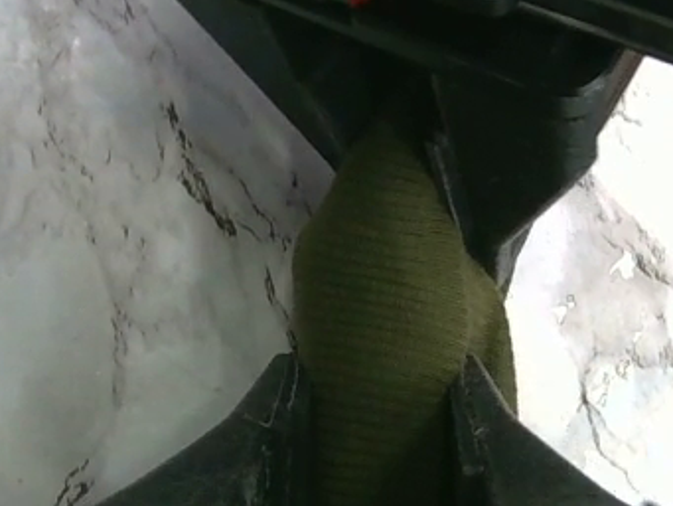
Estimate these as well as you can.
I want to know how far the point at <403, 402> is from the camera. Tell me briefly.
The point at <403, 402> lies at roughly 12.4 cm from the camera.
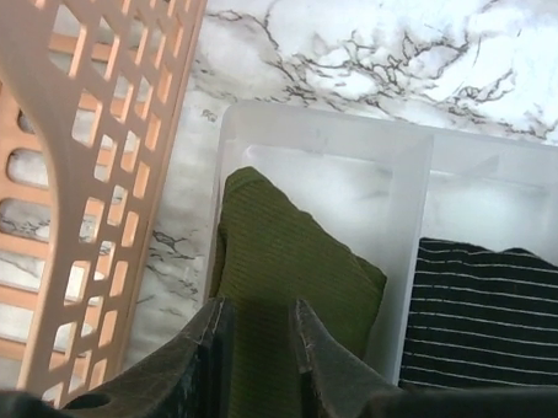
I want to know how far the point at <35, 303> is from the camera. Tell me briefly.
The point at <35, 303> lies at roughly 21.6 cm from the camera.
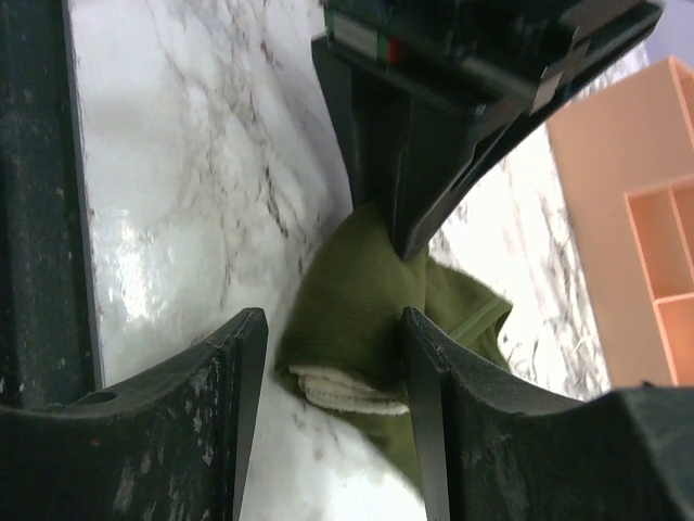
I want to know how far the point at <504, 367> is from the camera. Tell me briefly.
The point at <504, 367> lies at roughly 23.3 cm from the camera.
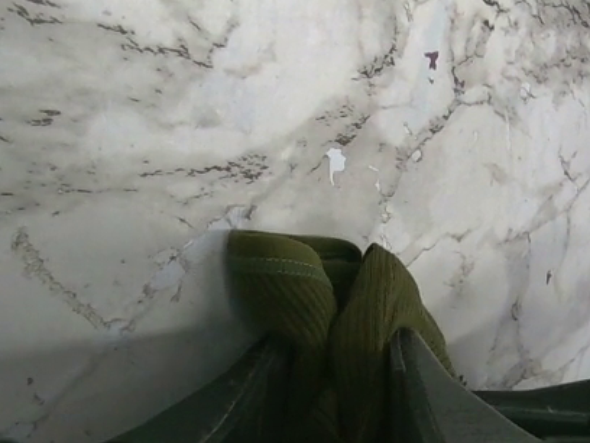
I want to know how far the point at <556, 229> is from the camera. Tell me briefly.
The point at <556, 229> lies at roughly 26.2 cm from the camera.
